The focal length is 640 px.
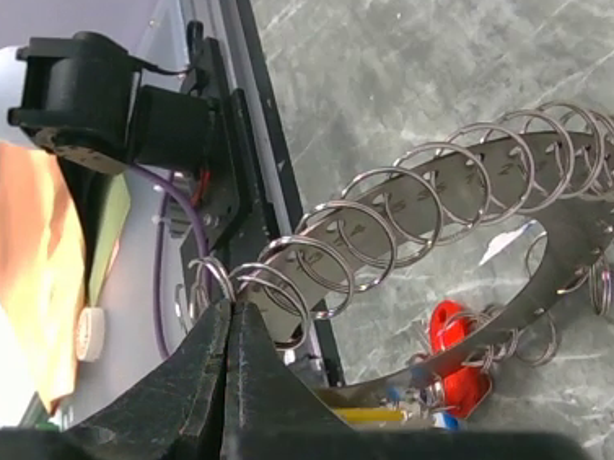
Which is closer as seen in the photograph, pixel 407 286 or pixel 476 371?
pixel 476 371

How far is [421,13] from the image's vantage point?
33.0cm

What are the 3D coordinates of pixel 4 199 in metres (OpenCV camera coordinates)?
(-0.484, -0.048, 0.984)

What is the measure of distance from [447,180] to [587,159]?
4.3 cm

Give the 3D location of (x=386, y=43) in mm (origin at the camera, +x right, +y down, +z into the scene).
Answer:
(43, -101, 351)

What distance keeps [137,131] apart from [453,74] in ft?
0.83

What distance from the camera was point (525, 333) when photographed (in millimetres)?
246

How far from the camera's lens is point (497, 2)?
0.940 ft

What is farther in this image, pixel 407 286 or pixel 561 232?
pixel 407 286

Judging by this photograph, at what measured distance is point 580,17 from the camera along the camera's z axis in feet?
0.81

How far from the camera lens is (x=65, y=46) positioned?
1.419 ft

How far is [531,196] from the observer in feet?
0.55

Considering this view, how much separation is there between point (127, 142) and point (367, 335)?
0.791 ft

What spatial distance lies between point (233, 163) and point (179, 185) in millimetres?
97

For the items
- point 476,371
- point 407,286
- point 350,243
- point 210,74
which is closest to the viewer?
point 350,243

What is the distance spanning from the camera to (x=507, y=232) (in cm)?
26.1

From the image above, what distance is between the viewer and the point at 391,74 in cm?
34.2

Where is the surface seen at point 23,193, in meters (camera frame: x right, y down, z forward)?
(-0.424, -0.055, 0.923)

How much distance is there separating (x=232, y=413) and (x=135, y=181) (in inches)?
25.55

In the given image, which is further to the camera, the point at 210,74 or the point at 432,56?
the point at 210,74

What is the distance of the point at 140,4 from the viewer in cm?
74.4

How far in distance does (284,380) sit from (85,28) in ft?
2.47

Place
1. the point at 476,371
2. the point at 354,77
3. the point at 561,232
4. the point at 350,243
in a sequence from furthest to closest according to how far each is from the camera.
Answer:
1. the point at 354,77
2. the point at 476,371
3. the point at 561,232
4. the point at 350,243
